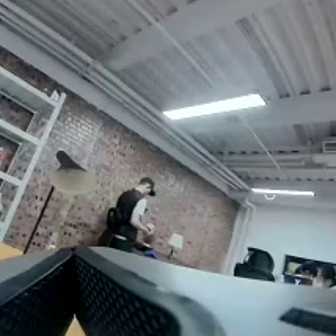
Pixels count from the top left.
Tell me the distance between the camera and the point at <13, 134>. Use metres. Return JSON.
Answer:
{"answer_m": 1.90}
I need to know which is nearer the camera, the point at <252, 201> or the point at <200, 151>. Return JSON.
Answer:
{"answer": "point at <200, 151>"}
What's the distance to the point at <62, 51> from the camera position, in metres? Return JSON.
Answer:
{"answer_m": 2.25}
